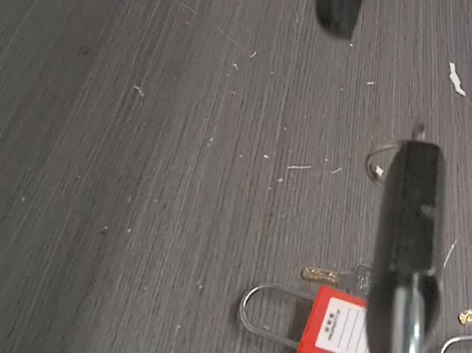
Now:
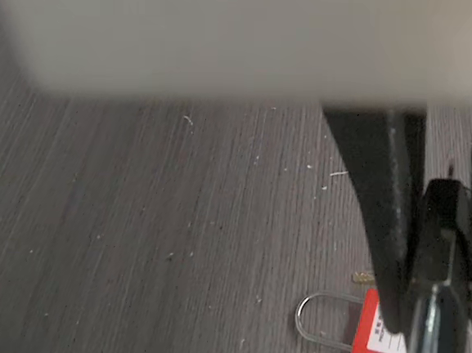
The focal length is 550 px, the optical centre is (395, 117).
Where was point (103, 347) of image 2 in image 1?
[17, 320]
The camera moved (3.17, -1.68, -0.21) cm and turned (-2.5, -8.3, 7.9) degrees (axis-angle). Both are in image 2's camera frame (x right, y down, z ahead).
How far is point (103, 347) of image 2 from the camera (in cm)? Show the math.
Match in image 1: (17, 320)
Lens distortion: small, but non-square pixels can throw off triangulation
Estimated depth ≈ 34.4 cm
